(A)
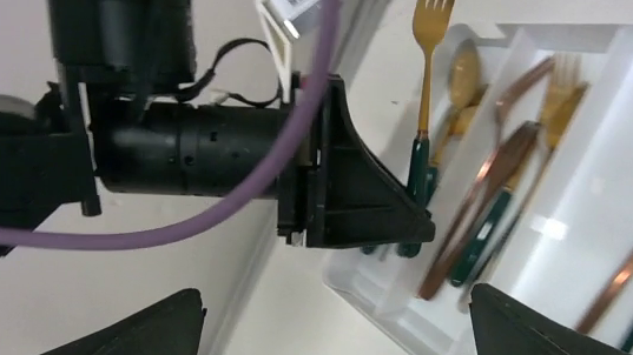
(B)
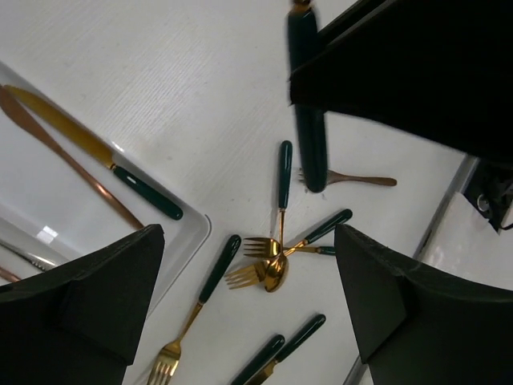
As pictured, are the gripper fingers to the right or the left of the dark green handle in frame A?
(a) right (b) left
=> (b) left
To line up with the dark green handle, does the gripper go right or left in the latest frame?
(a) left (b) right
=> (a) left
